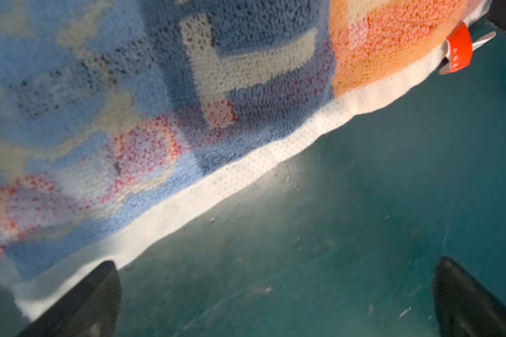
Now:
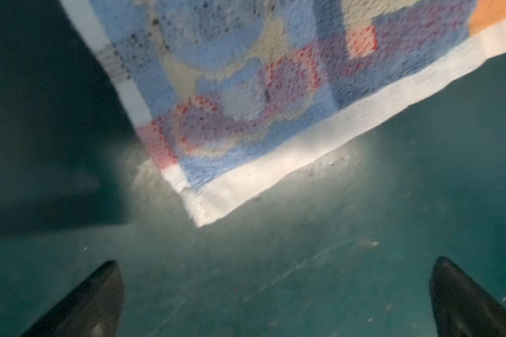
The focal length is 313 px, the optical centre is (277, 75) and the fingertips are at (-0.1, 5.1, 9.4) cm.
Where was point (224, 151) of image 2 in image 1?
[68, 231]
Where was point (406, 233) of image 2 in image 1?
[299, 274]
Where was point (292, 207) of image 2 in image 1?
[171, 269]
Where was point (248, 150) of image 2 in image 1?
[98, 227]
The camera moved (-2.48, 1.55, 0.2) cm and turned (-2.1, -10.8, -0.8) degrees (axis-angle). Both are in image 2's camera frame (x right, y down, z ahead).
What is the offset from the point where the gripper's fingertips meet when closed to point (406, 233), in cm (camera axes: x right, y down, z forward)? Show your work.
Same point in image 1: (299, 274)
Lens distortion: small
Corrected for the turn = (299, 274) rotated by (2.1, 10.8, 0.8) degrees = (356, 265)
Disparity in x = 356 - 406 = -50 px
Pixels from centre = 356 - 277 = 79 px
Depth = (focal length × move right - pixels from centre × move ahead) / disparity = (313 × (-2.48) - 79 × 0.2) / (-50) = (-776.24 - 15.8) / (-50) = -792.04 / (-50) = 15.8 cm
Right of the camera ≈ 6.5 cm
Down from the camera ≈ 7.5 cm
From the fingertips = (right, down, depth) - fingertips = (6.5, 7.5, 15.8) - (-0.1, 5.1, 9.4) = (6.6, 2.4, 6.4) cm
Between the fingers? no
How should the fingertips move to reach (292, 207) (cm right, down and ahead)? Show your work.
Same point in image 1: (171, 269)
Lens distortion: small
Corrected for the turn = (171, 269) rotated by (2.1, 10.8, 0.8) degrees = (233, 244)
Disparity in x = 233 - 292 = -59 px
Pixels from centre = 233 - 277 = -44 px
Depth = (focal length × move right - pixels from centre × move ahead) / disparity = (313 × (-2.48) - (-44) × 0.2) / (-59) = (-776.24 - (-8.8)) / (-59) = -767.44 / (-59) = 13.0 cm
Right of the camera ≈ 0.6 cm
Down from the camera ≈ 5.1 cm
From the fingertips = (right, down, depth) - fingertips = (0.6, 5.1, 13.0) - (-0.1, 5.1, 9.4) = (0.7, 0.0, 3.6) cm
Between the fingers? no
